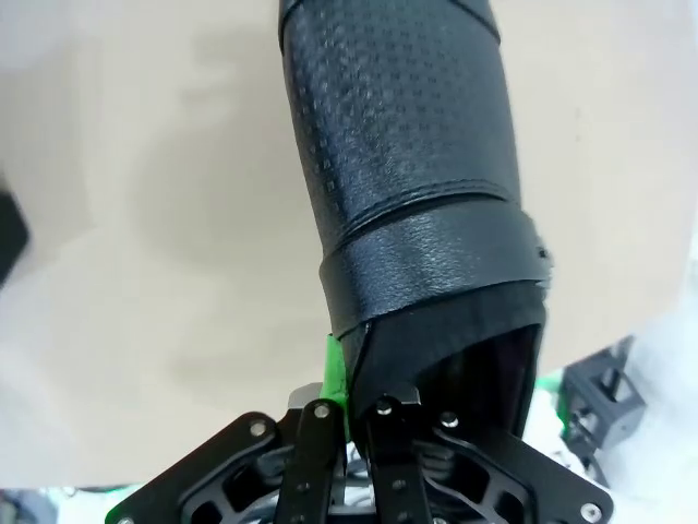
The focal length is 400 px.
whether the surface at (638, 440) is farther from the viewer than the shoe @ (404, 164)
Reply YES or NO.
YES
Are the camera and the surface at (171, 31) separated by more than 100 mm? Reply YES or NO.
YES
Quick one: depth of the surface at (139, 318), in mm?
289
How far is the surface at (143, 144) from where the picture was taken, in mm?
233
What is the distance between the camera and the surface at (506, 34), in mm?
240
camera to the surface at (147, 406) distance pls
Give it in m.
0.329
